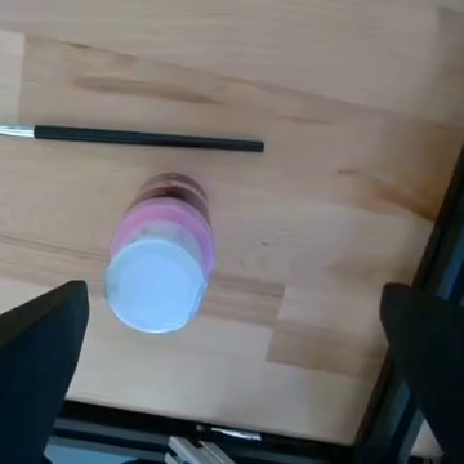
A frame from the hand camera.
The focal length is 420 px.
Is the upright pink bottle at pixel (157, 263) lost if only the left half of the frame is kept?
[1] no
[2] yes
1
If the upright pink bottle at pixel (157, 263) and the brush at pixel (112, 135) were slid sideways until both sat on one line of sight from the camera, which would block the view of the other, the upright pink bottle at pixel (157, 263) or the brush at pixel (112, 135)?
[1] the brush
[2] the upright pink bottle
2
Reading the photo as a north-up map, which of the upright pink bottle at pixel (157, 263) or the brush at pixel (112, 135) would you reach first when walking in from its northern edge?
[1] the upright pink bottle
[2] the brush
2
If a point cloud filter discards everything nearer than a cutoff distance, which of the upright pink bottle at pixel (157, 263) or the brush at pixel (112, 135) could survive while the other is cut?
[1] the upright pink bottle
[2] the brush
2
